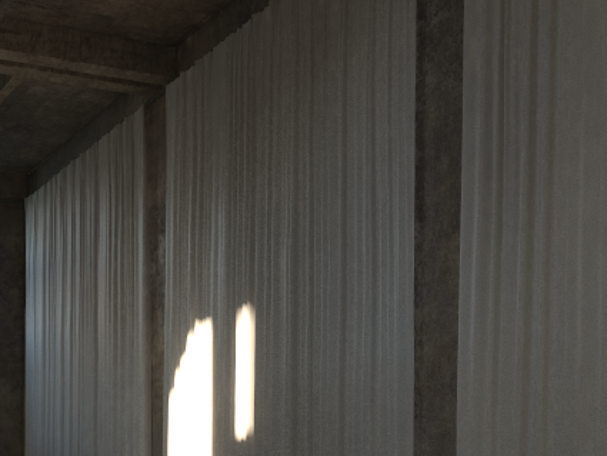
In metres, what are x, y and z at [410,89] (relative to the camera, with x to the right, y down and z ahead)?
(1.25, -1.58, 15.80)

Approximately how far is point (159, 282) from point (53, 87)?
471cm

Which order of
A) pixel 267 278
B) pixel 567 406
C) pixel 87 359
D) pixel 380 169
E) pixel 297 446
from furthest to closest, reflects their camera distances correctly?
pixel 87 359 > pixel 267 278 > pixel 297 446 > pixel 380 169 > pixel 567 406

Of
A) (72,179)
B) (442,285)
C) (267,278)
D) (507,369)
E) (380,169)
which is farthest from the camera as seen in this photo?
(72,179)

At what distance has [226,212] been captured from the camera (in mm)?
19932

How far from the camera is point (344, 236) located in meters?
16.7

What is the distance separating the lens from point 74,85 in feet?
75.8

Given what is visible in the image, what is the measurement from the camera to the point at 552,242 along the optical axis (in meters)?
13.1

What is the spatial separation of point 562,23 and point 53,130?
16125 mm

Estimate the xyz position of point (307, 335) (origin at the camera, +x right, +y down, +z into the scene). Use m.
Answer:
(0.07, 1.43, 17.25)

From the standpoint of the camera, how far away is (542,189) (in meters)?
13.2

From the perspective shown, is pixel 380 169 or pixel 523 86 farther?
pixel 380 169

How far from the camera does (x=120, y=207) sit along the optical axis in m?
24.3

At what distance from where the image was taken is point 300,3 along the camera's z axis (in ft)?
60.8

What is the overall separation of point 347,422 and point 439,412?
70.6 inches

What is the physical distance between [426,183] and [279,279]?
3.50 metres

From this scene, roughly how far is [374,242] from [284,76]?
3704 millimetres

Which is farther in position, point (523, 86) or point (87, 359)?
point (87, 359)

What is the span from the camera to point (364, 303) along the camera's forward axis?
1603 centimetres

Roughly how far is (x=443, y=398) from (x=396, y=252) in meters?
1.97

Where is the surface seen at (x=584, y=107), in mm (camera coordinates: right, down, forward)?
(2689, -1092, 12880)

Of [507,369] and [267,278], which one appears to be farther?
[267,278]

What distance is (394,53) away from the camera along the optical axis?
16166mm
